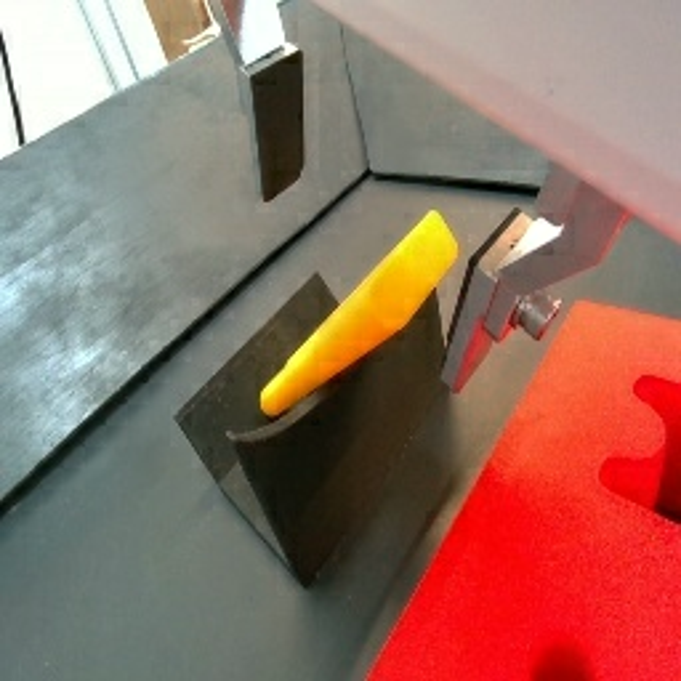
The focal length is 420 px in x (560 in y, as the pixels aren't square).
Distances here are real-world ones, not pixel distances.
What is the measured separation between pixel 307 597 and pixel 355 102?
43.5 cm

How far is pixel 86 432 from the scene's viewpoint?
33.3cm

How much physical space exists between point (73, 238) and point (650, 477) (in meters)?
0.413

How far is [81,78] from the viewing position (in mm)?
476

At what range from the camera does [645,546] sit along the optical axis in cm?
11.0

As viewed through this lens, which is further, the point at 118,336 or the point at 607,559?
the point at 118,336

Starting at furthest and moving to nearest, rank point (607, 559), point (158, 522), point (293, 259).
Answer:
point (293, 259), point (158, 522), point (607, 559)

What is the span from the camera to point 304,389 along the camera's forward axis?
0.630 ft

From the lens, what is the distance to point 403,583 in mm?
178

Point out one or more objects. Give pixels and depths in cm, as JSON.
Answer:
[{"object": "dark fixture", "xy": [333, 477], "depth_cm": 18.9}]

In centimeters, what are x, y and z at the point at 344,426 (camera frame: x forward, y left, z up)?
(18.8, -0.5, -2.8)

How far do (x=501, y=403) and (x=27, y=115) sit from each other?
536 mm

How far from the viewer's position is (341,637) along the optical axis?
17.2 centimetres

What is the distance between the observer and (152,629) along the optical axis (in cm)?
20.2

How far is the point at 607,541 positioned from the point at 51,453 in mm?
352

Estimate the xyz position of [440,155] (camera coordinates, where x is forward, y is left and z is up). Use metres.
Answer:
(0.401, -0.104, 0.136)

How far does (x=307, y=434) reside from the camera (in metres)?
0.173

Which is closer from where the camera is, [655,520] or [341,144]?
[655,520]
